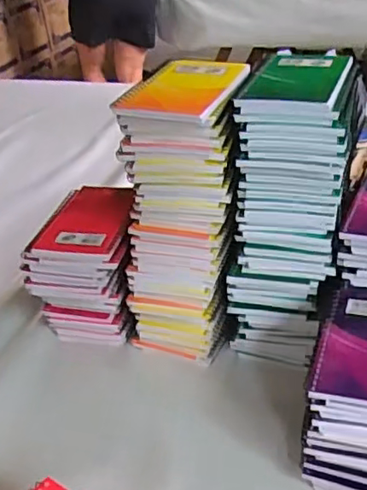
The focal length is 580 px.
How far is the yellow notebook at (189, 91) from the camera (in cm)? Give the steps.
Edges: (111, 109), (250, 66)
Actual span ≈ 12.8 cm
Span in the image = √((250 − 111)² + (109 − 66)²) = 145 px
Depth = focal length × actual span ÷ span in the image = 580 × 12.8 ÷ 145 = 51.2 cm
